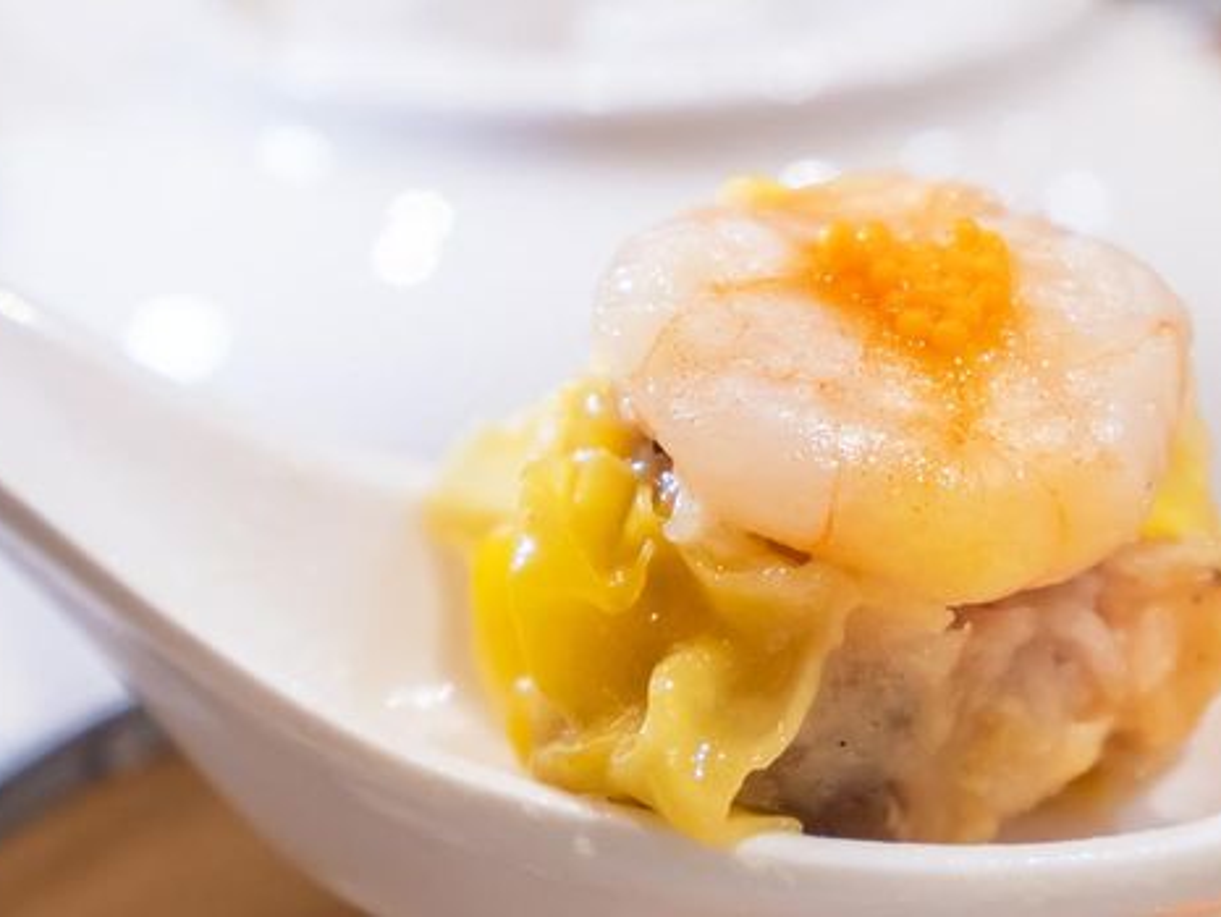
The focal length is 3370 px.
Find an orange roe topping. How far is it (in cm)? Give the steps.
Position in the image: (918, 286)
Edges: (805, 252), (1012, 313)
Size in the image = sqrt((1012 - 805)**2 + (313 - 252)**2) = 216 px
Actual size ~ 1.1 cm
Depth = focal length * actual size / size in the image = 3370 * 1.1 / 216 = 17.2 cm
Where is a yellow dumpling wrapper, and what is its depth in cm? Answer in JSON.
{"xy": [664, 617], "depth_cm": 17.0}
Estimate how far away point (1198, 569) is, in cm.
17.6
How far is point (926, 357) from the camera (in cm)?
17.0
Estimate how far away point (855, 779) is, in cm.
17.7
